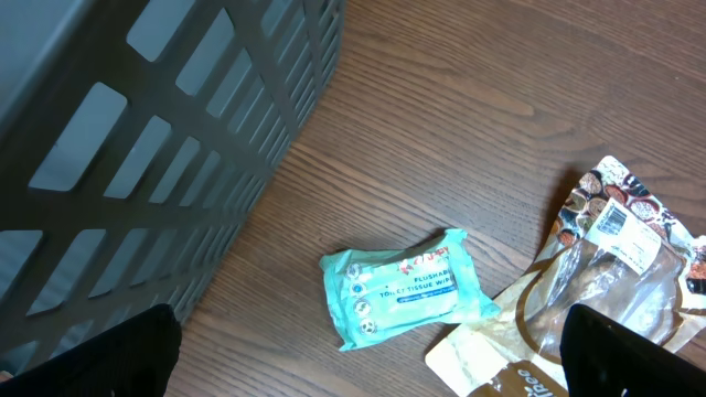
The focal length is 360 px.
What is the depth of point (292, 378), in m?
0.297
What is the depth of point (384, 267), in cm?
27.4
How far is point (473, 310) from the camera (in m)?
0.277
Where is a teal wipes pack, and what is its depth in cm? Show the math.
Location: (395, 290)
Edges: (328, 305), (473, 270)
Span in the image = sqrt((473 - 328)**2 + (305 - 270)**2) = 149 px
Physical span ~ 11.9 cm
Distance = focal length * physical span / span in the image = 360 * 11.9 / 149 = 28.8 cm
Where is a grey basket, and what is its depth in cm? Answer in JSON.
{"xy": [162, 89], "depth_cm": 11.2}
